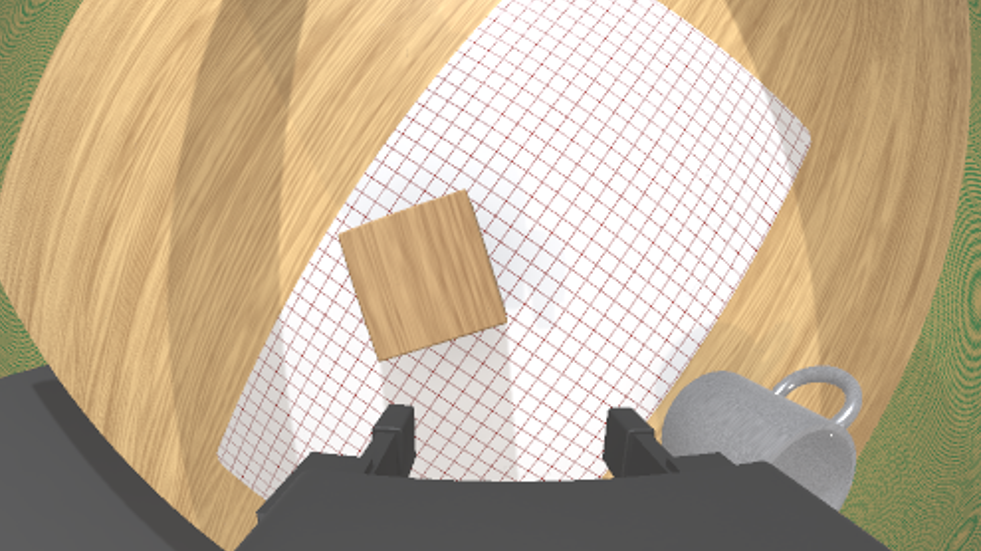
Does the end effector need a leftward or rightward shift to align with the spot at pixel (754,433)?
Answer: right
Would the gripper still be short of the mug at (769,427) after advancing 0.031 m in the direction it points? True or false?
Answer: false
Work out whether, in its camera frame, the gripper shifts up or down to point straight at the block at (423,276).
Answer: up
How much left-right adjustment before the fingers are lined up with the mug at (769,427) in m?
Answer: 0.116 m to the right
gripper to the block at (423,276): go left or go right?
Answer: left
How far past the fingertips, in the pointing direction, is the block at (423,276) in m?
Answer: 0.041 m
Robot, is the spot at pixel (631,123) under 0.08 m from your finger tips? True or false?
Answer: false
Compute the distance from the fingertips to the spot at pixel (563,195). Report lengths in m.
Answer: 0.140 m
